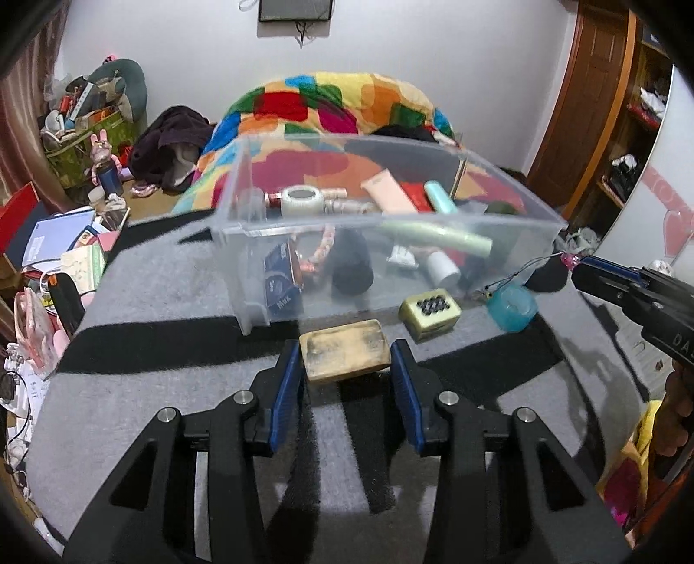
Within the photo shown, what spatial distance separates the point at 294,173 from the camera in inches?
9.59

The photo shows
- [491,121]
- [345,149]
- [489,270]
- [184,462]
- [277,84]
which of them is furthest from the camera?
[491,121]

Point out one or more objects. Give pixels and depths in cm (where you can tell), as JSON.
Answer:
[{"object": "tan block", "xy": [345, 349], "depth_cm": 11.7}, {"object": "wooden wardrobe", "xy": [607, 100]}, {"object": "teal cup", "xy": [512, 306], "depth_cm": 16.8}, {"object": "clear plastic bin", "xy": [516, 204]}]

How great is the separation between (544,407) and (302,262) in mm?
178

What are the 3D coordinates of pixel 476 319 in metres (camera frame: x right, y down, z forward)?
(0.095, 0.029, 0.179)

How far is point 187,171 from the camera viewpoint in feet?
2.30

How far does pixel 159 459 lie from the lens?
1.75 inches

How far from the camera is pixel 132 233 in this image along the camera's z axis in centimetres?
20.8

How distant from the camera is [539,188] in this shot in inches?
70.59

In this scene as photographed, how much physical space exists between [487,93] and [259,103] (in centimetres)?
175.1

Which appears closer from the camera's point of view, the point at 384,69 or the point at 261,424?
the point at 261,424

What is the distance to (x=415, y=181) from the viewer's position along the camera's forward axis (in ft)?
0.93

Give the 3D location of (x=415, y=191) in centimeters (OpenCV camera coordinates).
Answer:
(6.9, -9.0, 25.6)

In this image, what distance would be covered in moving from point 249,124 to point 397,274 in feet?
2.21

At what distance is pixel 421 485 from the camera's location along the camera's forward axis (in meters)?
0.10

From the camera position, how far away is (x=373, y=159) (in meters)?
0.25

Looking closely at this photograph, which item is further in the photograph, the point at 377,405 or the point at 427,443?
the point at 377,405

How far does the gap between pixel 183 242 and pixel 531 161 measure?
105.21 inches
